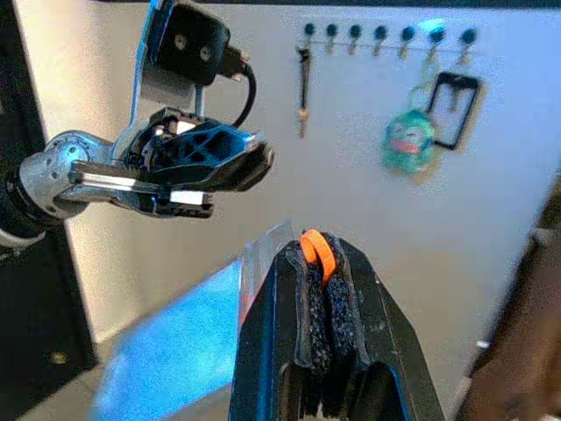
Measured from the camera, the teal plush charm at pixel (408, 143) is 57 cm away.
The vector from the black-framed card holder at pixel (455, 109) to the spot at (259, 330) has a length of 54 cm.
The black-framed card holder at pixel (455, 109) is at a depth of 52 cm.
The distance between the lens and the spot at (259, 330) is 7 cm.
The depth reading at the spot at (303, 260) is 9 cm.
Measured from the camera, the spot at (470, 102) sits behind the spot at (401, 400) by 45 cm.
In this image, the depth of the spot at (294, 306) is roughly 7 cm.
